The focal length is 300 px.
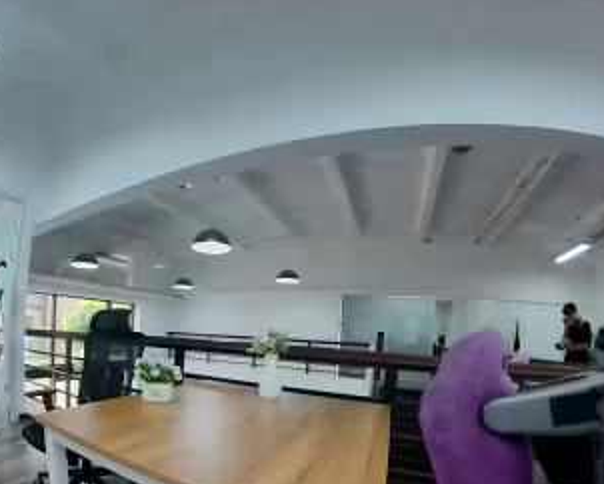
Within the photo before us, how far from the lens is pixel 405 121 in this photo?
5.350 feet

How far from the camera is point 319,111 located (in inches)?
70.64

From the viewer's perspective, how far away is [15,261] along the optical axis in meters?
2.219

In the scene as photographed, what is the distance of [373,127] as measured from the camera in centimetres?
167.3

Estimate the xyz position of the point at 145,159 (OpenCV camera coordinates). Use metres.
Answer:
(-1.154, -0.701, 2.174)

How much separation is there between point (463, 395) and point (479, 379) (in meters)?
0.017

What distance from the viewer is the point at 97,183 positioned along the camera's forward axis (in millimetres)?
2327

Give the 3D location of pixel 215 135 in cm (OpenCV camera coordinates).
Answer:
(-54.0, -72.9, 199.2)

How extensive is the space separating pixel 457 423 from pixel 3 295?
3.750 meters

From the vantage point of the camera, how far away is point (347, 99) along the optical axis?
175.8 cm

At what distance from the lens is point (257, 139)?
1.876 meters

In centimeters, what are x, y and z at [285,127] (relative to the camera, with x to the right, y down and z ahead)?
(-8.1, -67.6, 183.3)

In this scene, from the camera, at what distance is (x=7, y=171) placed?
2.253 metres

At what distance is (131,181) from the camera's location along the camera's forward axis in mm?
2159
